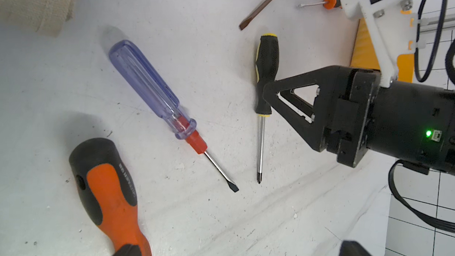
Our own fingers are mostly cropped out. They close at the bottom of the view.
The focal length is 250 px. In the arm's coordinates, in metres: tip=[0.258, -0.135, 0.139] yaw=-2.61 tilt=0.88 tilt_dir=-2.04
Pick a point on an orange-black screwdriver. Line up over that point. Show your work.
Orange-black screwdriver: pixel (102, 175)
Where the gripper would land: (128, 190)
Offset right in the picture ≈ -0.016 m
Offset up in the picture ≈ 0.012 m
Picture right, in the arm's axes = (cos(yaw), sin(yaw)) = (cos(-2.61), sin(-2.61)) = (-0.862, -0.507)
Picture up, in the arm's axes = (-sin(yaw), cos(yaw)) = (0.507, -0.862)
Move = offset right × picture right + offset up × picture up = -0.016 × (-0.862, -0.507) + 0.012 × (0.507, -0.862) = (0.020, -0.002) m
New position = tip + move = (0.258, -0.135) + (0.020, -0.002) = (0.278, -0.137) m
Length of the move = √(0.020² + (-0.002)²) = 0.02010 m
Lined up to begin with (within 0.02 m)? 0.02010 ≥ 0.02, so no
